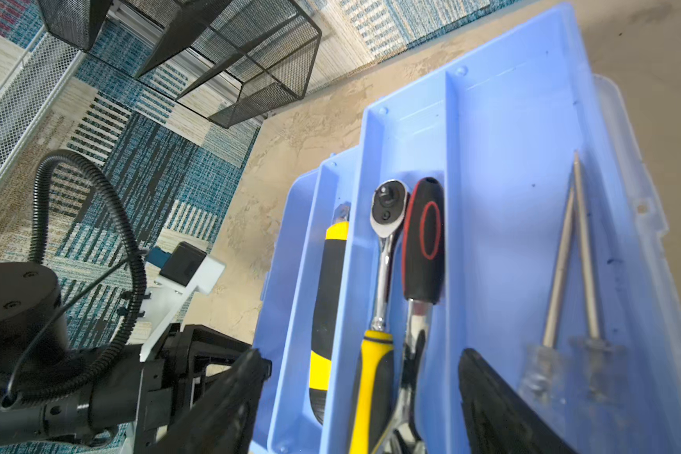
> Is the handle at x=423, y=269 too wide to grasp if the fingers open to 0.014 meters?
Yep
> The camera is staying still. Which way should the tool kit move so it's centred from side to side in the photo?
Left
